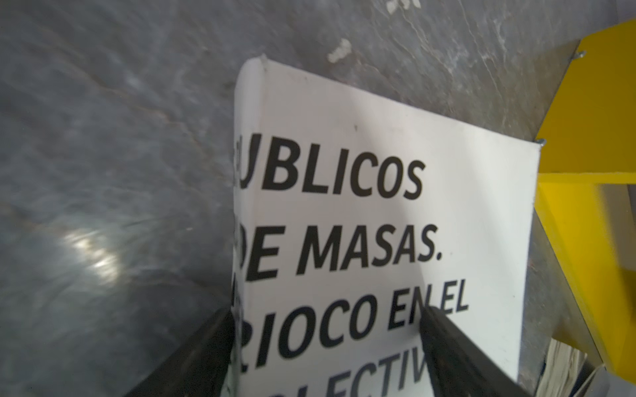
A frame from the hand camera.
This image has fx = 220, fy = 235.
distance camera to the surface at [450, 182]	4.0 inches
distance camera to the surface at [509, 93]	7.6 inches
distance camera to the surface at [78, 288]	3.0 inches
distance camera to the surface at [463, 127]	4.1 inches
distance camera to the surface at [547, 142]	8.2 inches
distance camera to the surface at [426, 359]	3.5 inches
